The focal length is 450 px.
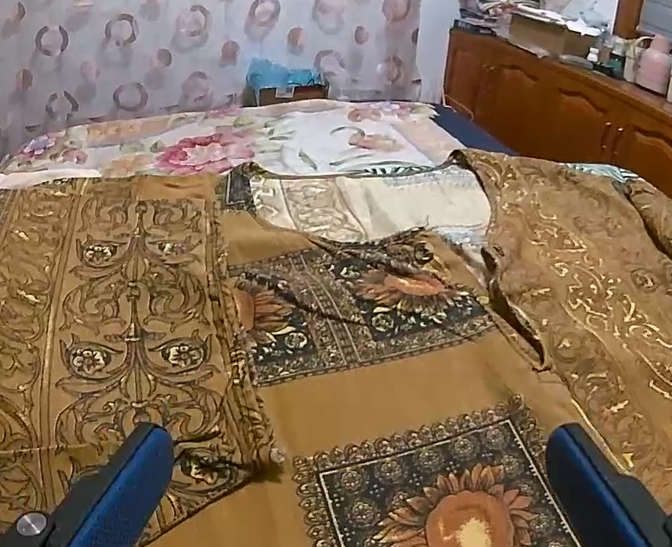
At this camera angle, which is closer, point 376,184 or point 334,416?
point 334,416

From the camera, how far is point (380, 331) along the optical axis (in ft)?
0.707

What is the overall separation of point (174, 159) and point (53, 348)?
3.201 feet

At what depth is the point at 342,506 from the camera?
14.6 cm

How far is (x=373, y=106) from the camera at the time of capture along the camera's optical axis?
144.8 cm

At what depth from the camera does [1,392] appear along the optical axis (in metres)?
0.133

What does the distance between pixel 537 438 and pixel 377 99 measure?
2.200 meters

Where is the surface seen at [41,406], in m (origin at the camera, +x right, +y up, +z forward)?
(-0.116, -0.049, 0.145)

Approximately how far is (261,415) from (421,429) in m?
0.064

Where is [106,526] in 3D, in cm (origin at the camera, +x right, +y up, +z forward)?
(-4.6, -4.9, 7.1)

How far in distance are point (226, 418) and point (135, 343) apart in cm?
5.9

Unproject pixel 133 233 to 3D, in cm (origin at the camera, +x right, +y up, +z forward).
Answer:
(-11.7, 2.5, 24.4)

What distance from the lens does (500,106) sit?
1886 mm

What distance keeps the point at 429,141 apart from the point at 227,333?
116.2 cm

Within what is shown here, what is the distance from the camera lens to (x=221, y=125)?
1253 mm

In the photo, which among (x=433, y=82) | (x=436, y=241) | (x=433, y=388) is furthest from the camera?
(x=433, y=82)

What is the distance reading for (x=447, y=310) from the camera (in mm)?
225

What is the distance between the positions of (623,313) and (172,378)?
0.255 m

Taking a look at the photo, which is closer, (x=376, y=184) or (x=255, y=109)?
(x=376, y=184)

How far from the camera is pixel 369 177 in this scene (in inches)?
13.46

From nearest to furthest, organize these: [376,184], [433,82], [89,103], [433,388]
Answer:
1. [433,388]
2. [376,184]
3. [89,103]
4. [433,82]

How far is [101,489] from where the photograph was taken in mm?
77

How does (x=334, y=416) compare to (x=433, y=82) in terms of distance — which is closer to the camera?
(x=334, y=416)
